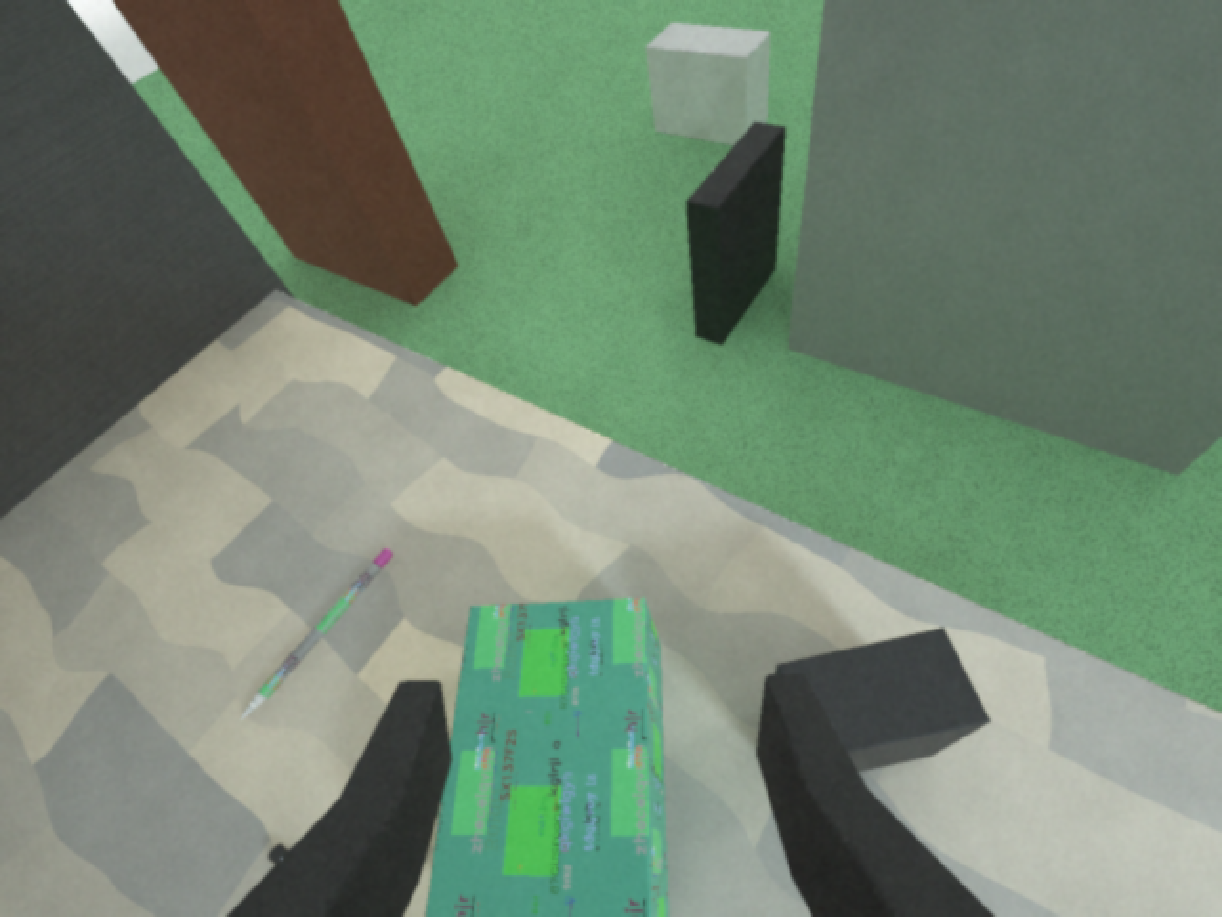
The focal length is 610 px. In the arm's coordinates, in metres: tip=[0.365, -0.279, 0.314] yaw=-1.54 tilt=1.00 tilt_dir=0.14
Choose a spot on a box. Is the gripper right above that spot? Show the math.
Box: at (554, 767)
Spot straight below the gripper: (683, 813)
Error right in the picture: about -0.050 m
Error up in the picture: about 0.014 m
Picture right, in the arm's axes = (cos(yaw), sin(yaw)) = (cos(-1.54), sin(-1.54)) = (0.031, -1.000)
Picture up, in the arm's axes = (-sin(yaw), cos(yaw)) = (1.000, 0.031)
Move = error right * picture right + error up * picture up = -0.050 * (0.031, -1.000) + 0.014 * (1.000, 0.031) = (0.012, 0.050) m
Target = tip + move = (0.365, -0.279) + (0.012, 0.050) = (0.377, -0.229) m
Length of the move = sqrt(0.012^2 + 0.050^2) = 0.051 m
Lined up (within 0.02 m)? 0.051 >= 0.02, so no
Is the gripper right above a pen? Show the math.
Pen: at (319, 631)
Spot straight below the gripper: (683, 813)
Error right in the picture: about -0.230 m
Error up in the picture: about 0.110 m
Picture right, in the arm's axes = (cos(yaw), sin(yaw)) = (cos(-1.54), sin(-1.54)) = (0.031, -1.000)
Picture up, in the arm's axes = (-sin(yaw), cos(yaw)) = (1.000, 0.031)
Move = error right * picture right + error up * picture up = -0.230 * (0.031, -1.000) + 0.110 * (1.000, 0.031) = (0.103, 0.233) m
Target = tip + move = (0.365, -0.279) + (0.103, 0.233) = (0.468, -0.046) m
Length of the move = sqrt(0.103^2 + 0.233^2) = 0.255 m
Lined up (within 0.02 m)? 0.255 >= 0.02, so no
